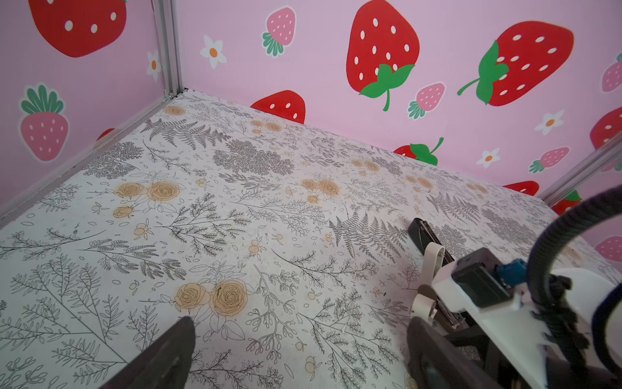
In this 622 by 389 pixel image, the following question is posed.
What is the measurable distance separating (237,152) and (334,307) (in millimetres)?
315

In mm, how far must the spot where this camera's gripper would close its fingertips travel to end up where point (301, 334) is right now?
164

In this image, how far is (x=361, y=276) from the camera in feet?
1.014

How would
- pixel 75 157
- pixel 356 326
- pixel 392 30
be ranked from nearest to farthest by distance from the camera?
pixel 356 326
pixel 75 157
pixel 392 30

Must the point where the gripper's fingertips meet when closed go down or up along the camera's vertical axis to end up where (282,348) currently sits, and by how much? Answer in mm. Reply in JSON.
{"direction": "down", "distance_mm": 88}

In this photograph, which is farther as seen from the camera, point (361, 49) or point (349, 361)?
point (361, 49)

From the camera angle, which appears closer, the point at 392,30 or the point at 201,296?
the point at 201,296

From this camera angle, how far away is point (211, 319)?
0.224 m

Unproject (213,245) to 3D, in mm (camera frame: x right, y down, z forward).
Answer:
(-114, 50, 280)

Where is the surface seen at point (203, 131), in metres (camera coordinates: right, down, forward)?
(-0.202, -0.138, 0.445)

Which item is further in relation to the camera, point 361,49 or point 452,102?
point 452,102

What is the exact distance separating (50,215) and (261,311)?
0.267 m

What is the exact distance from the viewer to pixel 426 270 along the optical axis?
29.8 cm

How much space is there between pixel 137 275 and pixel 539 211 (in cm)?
95.7

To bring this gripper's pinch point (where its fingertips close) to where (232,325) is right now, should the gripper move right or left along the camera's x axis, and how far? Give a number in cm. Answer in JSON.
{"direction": "left", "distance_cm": 7.1}

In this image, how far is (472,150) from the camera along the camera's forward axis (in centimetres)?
65.5

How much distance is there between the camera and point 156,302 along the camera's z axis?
0.221 m

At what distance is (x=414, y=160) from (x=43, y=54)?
29.81 inches

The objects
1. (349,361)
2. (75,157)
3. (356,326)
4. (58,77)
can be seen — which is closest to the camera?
(349,361)

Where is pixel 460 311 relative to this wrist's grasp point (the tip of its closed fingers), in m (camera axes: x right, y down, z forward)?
(0.132, 0.032, 0.086)

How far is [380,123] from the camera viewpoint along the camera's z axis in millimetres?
622

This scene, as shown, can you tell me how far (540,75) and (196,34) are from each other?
83.5 centimetres

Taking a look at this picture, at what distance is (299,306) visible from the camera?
0.257 metres

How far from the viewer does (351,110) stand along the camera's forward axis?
0.606m

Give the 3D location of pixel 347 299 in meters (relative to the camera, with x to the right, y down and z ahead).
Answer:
(0.058, 0.114, 0.279)

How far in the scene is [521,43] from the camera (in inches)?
19.52

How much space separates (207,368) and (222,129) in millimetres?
409
